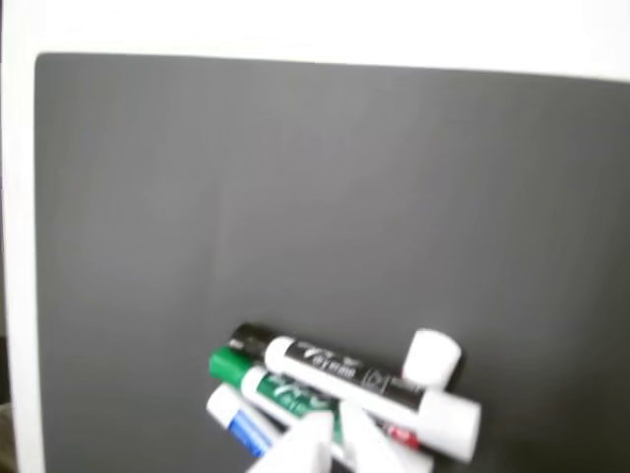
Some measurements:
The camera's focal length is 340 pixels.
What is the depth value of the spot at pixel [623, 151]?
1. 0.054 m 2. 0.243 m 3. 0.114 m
3. 0.114 m
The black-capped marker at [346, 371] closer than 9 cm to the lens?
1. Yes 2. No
2. No
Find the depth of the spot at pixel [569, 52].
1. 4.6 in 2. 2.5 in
1. 4.6 in
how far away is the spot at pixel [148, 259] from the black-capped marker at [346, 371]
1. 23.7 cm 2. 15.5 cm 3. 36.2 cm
2. 15.5 cm
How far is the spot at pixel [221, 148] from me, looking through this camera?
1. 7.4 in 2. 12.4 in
1. 7.4 in
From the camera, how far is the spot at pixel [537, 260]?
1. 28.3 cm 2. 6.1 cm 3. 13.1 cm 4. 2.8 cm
3. 13.1 cm
